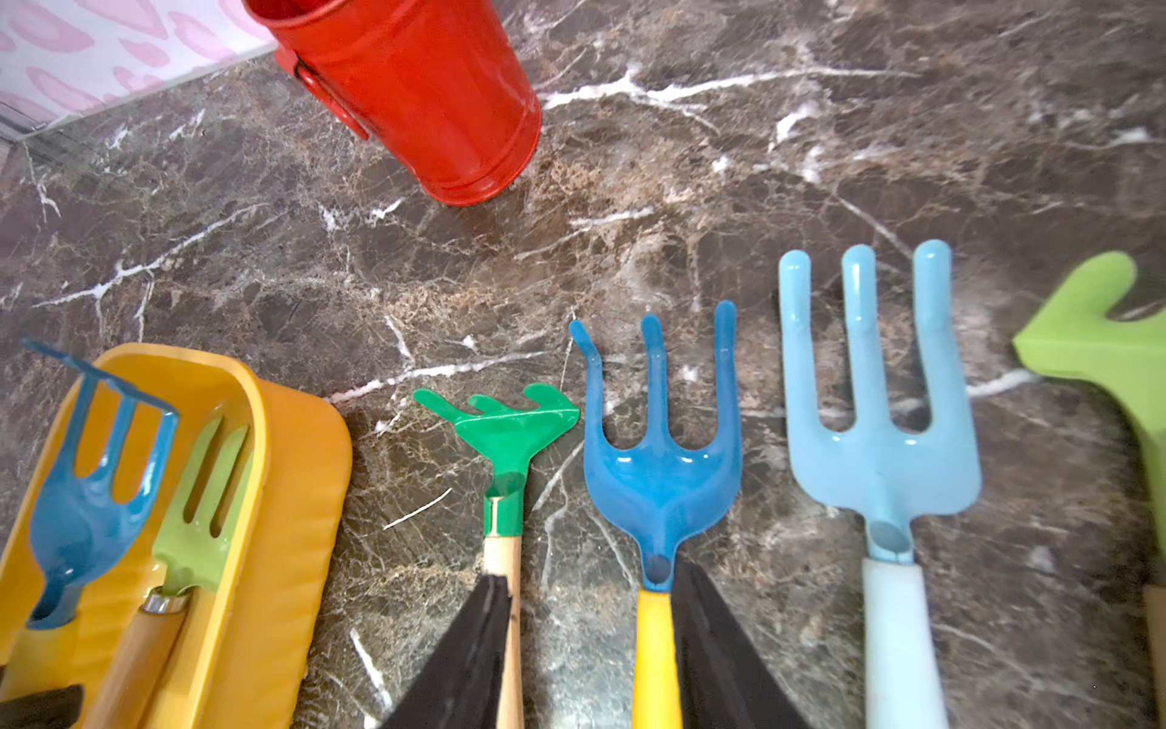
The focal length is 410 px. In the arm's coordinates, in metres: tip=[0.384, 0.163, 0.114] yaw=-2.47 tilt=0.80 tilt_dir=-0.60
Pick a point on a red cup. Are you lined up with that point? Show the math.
Red cup: at (410, 67)
Going straight down, the gripper lands at: (651, 555)
Gap right in the picture ≈ -0.087 m
Gap up in the picture ≈ 0.192 m
Picture right, in the arm's axes = (cos(yaw), sin(yaw)) = (cos(-2.47), sin(-2.47)) = (-0.783, -0.622)
Picture up, in the arm's axes = (-sin(yaw), cos(yaw)) = (0.622, -0.783)
Move = gap right × picture right + gap up × picture up = -0.087 × (-0.783, -0.622) + 0.192 × (0.622, -0.783) = (0.188, -0.096) m
New position = tip + move = (0.384, 0.163) + (0.188, -0.096) = (0.572, 0.067) m
Length of the move = √(0.188² + (-0.096)²) = 0.211 m
Lined up (within 0.02 m)? 0.211 ≥ 0.02, so no
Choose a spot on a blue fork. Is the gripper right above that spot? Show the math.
Blue fork: at (893, 474)
Going straight down, the gripper lands at: (651, 555)
Gap right in the picture ≈ 0.095 m
Gap up in the picture ≈ 0.031 m
Picture right, in the arm's axes = (cos(yaw), sin(yaw)) = (cos(-2.47), sin(-2.47)) = (-0.783, -0.622)
Picture up, in the arm's axes = (-sin(yaw), cos(yaw)) = (0.622, -0.783)
Move = gap right × picture right + gap up × picture up = 0.095 × (-0.783, -0.622) + 0.031 × (0.622, -0.783) = (-0.055, -0.083) m
New position = tip + move = (0.384, 0.163) + (-0.055, -0.083) = (0.329, 0.080) m
Length of the move = √((-0.055)² + (-0.083)²) = 0.100 m
Lined up (within 0.02 m)? 0.100 ≥ 0.02, so no
